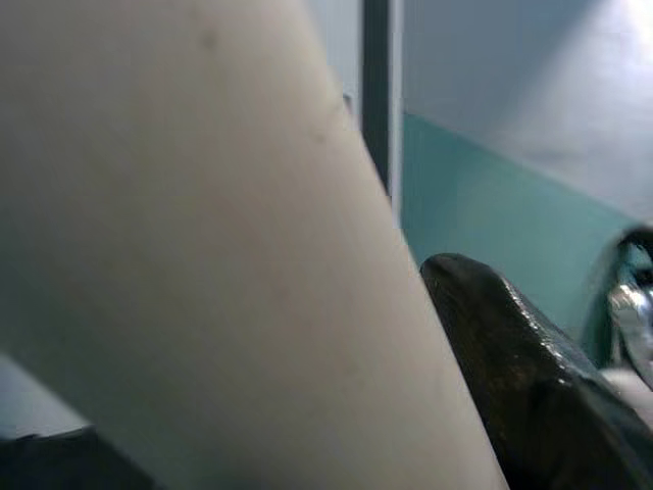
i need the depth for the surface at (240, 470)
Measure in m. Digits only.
0.061
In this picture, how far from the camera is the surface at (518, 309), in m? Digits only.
0.068
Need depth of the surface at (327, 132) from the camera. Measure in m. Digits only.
0.054
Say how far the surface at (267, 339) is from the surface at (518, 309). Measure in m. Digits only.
0.042
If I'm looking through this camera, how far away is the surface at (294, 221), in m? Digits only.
0.052
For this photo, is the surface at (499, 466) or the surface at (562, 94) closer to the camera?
surface at (499, 466)
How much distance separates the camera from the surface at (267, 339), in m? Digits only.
0.053
